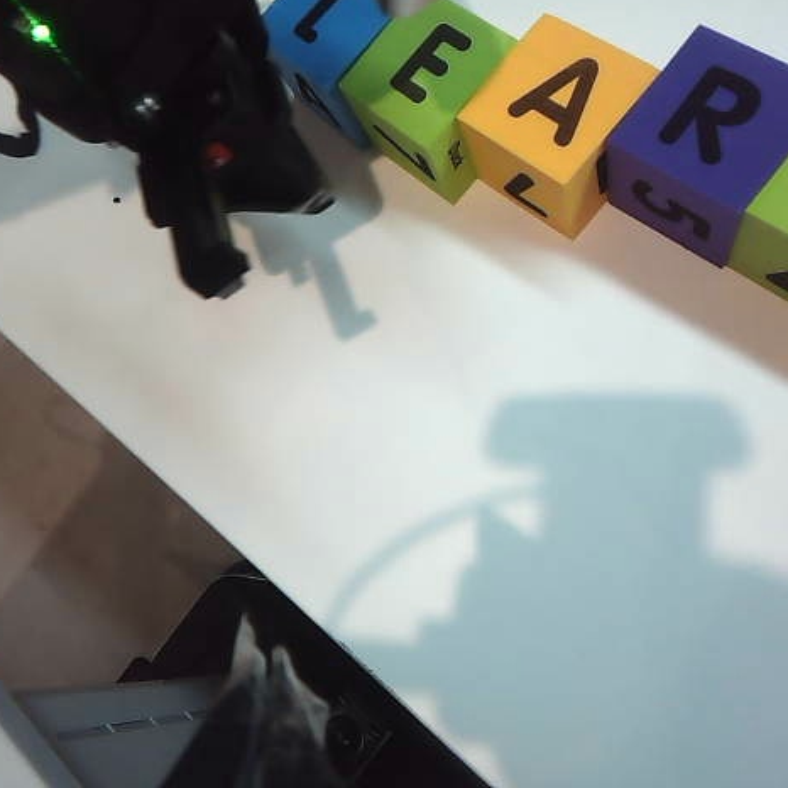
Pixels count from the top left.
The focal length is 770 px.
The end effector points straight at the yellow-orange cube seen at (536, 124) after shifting 7.5 cm right and 1.6 cm up.
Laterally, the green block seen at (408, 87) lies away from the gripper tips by 3.1 cm right.
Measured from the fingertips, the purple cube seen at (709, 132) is 23.4 cm away.
